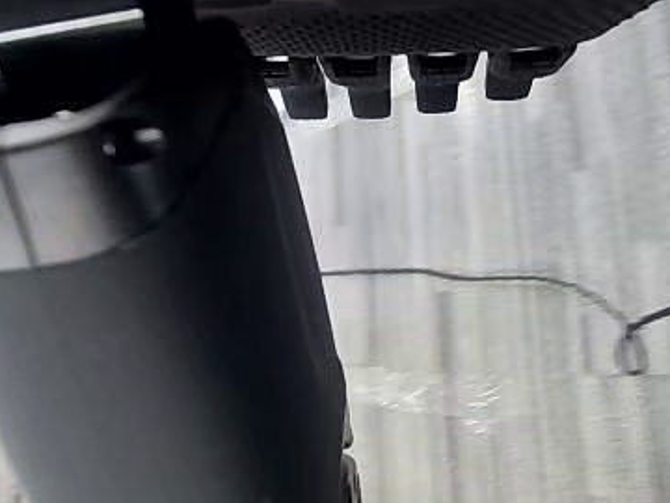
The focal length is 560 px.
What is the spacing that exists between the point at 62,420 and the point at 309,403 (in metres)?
0.027

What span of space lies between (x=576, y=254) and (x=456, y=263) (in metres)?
0.196

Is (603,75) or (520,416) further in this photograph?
(520,416)

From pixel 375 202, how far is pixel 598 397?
485mm

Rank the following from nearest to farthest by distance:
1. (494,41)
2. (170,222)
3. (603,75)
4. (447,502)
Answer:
1. (170,222)
2. (494,41)
3. (603,75)
4. (447,502)

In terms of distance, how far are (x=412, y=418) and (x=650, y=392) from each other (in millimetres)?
392

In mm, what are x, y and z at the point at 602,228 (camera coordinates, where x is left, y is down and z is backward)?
(-335, -29, -684)

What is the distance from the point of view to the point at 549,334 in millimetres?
741

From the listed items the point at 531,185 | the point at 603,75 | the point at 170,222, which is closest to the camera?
the point at 170,222

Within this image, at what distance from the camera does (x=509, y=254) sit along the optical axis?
79.3 cm

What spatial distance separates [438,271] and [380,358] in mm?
199

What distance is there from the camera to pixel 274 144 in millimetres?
66

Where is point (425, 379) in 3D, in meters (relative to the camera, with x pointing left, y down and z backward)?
(-0.145, 0.201, -0.913)

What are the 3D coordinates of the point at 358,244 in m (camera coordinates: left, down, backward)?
(-0.043, -0.013, -1.040)

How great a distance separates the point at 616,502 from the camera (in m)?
0.670

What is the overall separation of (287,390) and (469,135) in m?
0.829

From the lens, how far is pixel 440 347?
0.889 meters

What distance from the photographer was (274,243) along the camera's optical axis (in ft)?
0.214

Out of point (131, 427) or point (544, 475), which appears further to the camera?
point (544, 475)

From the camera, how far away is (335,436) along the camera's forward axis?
8.3 centimetres

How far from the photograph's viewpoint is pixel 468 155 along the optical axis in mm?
849

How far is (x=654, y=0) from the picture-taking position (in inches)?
2.48

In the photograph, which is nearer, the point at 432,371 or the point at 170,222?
the point at 170,222
